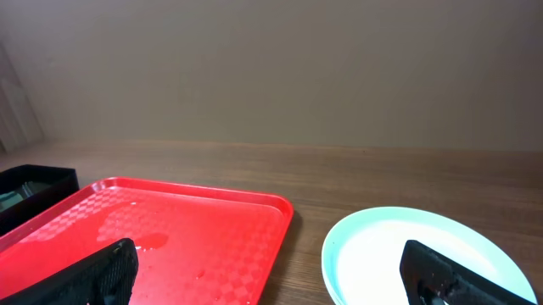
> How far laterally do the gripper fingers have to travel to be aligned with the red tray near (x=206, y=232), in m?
Left 0.090m
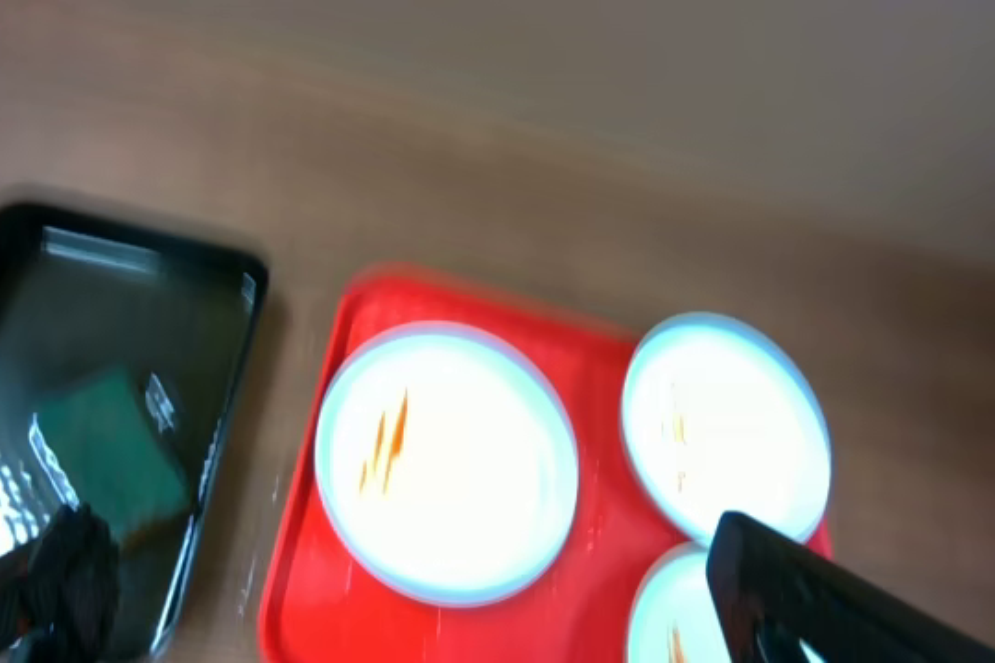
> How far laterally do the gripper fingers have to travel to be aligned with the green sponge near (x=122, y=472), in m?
Left 0.164m
